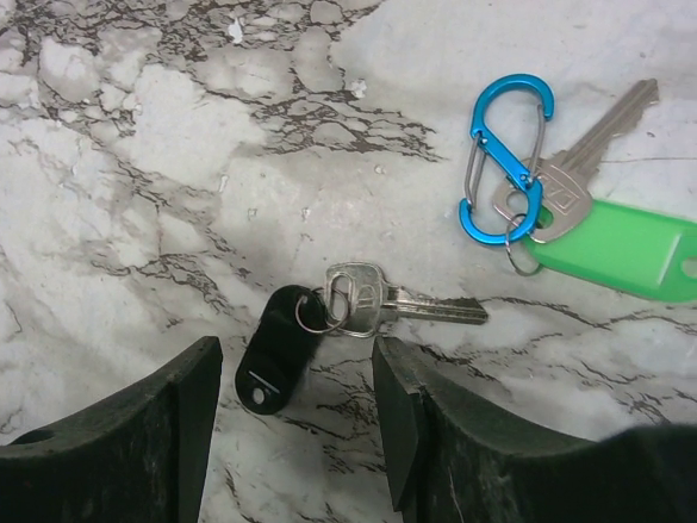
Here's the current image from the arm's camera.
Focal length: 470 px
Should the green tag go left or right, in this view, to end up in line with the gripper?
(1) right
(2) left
(2) left
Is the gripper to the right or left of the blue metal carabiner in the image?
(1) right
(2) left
(2) left
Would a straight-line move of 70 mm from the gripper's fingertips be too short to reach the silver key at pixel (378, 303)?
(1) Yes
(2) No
(2) No
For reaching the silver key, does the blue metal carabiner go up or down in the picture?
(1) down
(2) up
(1) down
